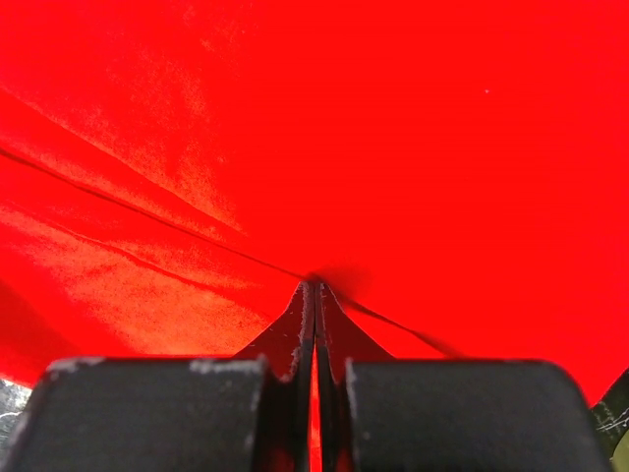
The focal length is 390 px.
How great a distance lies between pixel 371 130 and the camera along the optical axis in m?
0.13

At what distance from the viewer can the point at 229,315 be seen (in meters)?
0.15

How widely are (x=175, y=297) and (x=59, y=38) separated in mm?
97

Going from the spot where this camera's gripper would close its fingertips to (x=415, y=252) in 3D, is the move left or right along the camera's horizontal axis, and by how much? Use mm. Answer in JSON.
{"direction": "right", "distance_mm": 38}

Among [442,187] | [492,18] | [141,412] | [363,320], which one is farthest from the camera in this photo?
[363,320]

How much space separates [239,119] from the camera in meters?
0.13

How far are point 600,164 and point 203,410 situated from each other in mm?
155

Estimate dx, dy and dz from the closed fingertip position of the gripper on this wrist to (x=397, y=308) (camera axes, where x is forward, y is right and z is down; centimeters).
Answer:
(0.6, 3.4, 0.8)

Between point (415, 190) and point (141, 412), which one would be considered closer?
point (141, 412)

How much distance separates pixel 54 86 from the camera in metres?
0.13

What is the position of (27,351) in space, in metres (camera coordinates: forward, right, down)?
(0.160, -0.123, 0.047)

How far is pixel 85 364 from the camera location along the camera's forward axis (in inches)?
1.33

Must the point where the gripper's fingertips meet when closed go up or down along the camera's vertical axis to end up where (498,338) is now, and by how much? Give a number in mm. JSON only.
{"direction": "down", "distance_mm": 22}

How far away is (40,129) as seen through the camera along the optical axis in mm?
133

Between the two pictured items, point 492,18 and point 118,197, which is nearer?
point 492,18

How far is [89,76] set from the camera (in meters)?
0.13

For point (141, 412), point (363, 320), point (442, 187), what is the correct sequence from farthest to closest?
point (363, 320)
point (442, 187)
point (141, 412)

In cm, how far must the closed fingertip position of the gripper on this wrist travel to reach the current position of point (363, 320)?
2.6

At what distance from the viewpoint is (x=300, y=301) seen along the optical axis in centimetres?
11.9

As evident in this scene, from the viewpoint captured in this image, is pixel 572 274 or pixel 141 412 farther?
pixel 572 274

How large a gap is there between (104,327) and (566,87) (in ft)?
0.64

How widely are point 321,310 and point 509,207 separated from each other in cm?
8.2

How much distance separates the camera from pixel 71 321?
15.9 centimetres

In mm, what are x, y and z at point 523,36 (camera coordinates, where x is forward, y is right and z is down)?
(118, 63, -63)

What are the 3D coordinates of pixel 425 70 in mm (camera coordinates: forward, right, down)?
(122, 34, -54)

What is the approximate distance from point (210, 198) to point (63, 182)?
5.7cm

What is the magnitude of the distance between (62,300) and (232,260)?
7.4 cm
